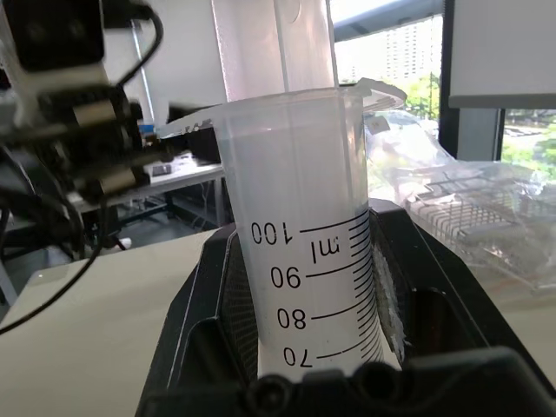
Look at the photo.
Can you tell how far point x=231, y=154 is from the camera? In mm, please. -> 76 mm.
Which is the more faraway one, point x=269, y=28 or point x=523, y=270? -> Point x=523, y=270.
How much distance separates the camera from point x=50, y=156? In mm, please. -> 160 mm.
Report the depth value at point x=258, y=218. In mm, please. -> 75 mm.
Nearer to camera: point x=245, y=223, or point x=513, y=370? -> Point x=513, y=370.
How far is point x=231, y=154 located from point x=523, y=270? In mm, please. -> 393 mm.
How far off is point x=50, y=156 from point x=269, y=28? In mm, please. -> 137 mm.
